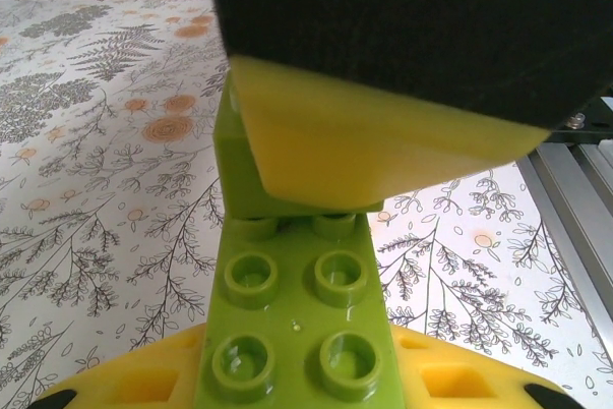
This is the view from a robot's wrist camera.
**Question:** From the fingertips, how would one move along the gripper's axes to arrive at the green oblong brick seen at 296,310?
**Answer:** For the jaws to reach the green oblong brick seen at 296,310, they need to travel 0.0 inches to the left, 1.0 inches up and 0.6 inches back.

